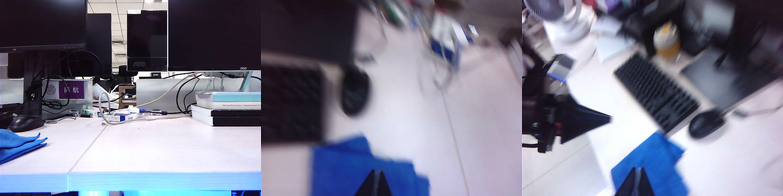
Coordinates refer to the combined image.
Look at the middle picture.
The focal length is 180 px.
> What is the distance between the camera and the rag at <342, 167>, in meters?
0.29 m.
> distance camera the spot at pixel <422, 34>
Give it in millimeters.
535 mm.
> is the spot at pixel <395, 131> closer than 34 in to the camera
Yes.
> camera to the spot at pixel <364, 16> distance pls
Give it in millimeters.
478 mm.
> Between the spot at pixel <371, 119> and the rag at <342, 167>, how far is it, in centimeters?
11 cm.
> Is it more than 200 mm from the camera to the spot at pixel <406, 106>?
Yes.
